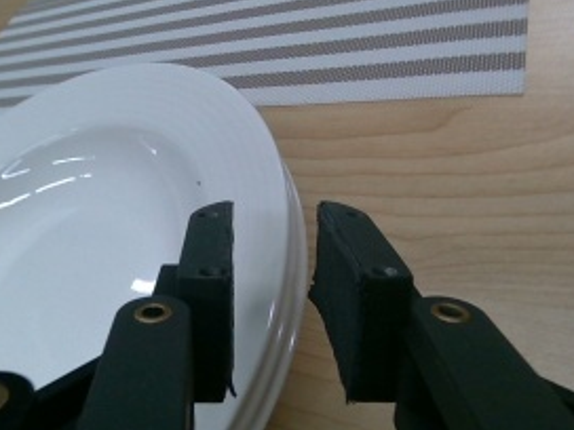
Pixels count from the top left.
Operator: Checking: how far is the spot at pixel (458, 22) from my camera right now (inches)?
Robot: 9.1 inches
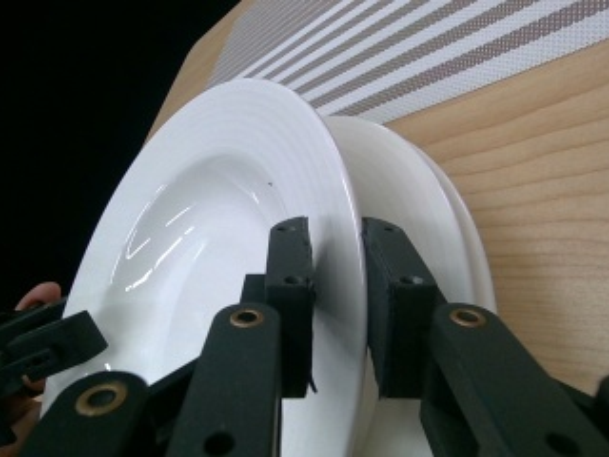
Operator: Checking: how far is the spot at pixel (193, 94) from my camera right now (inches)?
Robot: 21.3 inches
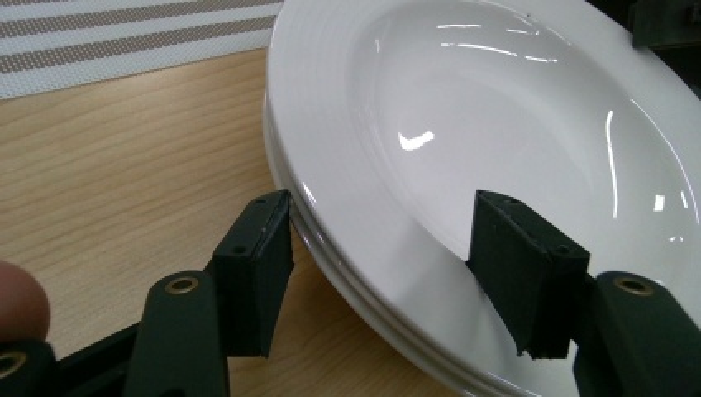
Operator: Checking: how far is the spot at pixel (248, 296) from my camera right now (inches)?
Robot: 2.7 inches
